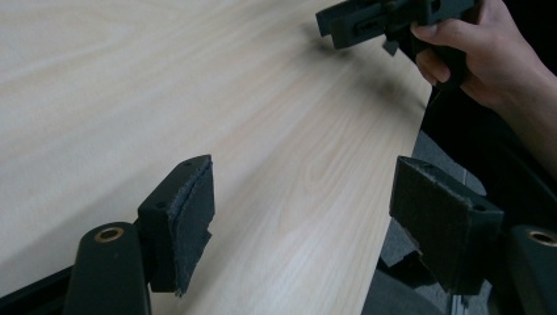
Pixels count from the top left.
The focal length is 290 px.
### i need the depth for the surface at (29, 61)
Close to 6 in.

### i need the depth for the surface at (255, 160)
Close to 7 in.

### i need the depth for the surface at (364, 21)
Close to 9 in.

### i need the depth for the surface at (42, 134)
Close to 5 in.

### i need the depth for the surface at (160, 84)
Close to 7 in.

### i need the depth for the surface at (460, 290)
Close to 3 in.

